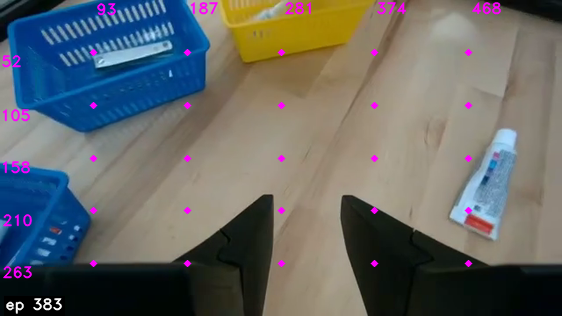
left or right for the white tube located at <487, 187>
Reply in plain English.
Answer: Right, as far as I can tell.
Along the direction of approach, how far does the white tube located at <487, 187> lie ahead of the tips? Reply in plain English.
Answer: Around 11.8 cm forward.
